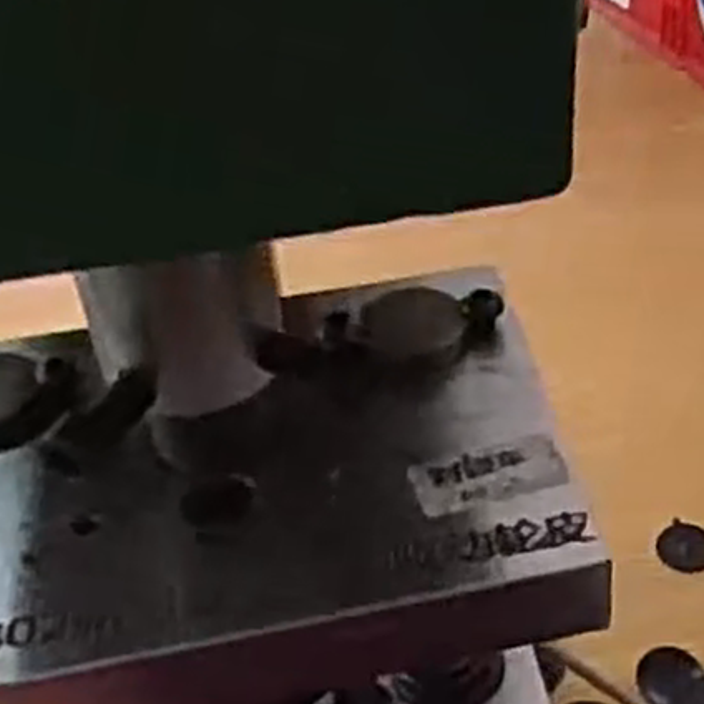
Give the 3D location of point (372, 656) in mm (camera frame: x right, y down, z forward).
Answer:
(4, 57, 244)

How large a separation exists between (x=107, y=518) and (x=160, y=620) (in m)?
0.03

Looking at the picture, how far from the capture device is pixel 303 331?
0.28 m

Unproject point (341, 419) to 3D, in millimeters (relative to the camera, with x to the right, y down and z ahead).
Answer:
(-2, 14, 265)

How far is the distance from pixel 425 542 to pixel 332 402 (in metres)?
0.04

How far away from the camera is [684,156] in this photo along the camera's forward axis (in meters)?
0.82

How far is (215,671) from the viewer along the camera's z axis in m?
0.24

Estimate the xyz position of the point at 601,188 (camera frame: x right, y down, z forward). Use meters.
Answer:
(0.153, -0.101, 0.790)

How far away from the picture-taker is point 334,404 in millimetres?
268

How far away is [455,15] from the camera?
15.9cm

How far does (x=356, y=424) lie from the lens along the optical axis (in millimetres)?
264

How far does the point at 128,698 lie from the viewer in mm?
236

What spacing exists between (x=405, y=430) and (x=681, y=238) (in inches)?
21.58

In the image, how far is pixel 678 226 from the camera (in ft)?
2.54

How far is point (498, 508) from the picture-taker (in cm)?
24.6
